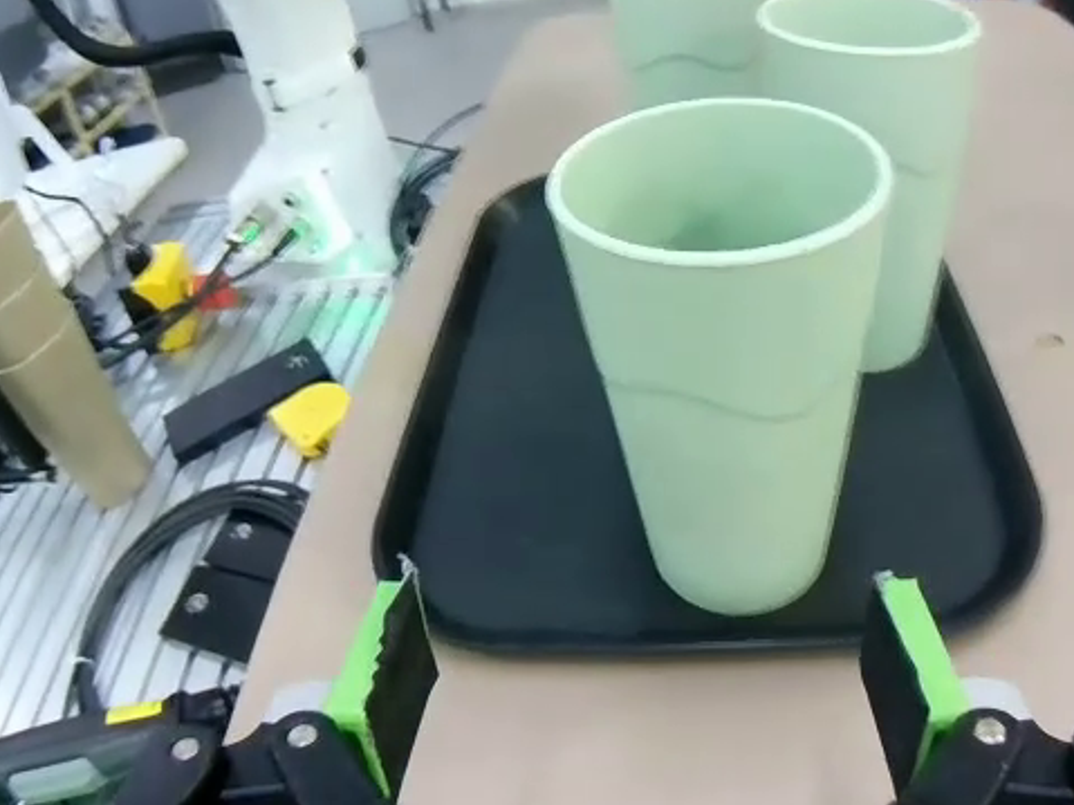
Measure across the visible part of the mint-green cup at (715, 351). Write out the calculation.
Physical size ≈ 7.5 cm
Endpoints: (585, 331), (860, 375)
Size in pixels = √((860 - 585)² + (375 - 331)²) = 278 px
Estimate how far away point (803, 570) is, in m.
0.271
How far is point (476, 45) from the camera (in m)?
3.356
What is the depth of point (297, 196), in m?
0.720
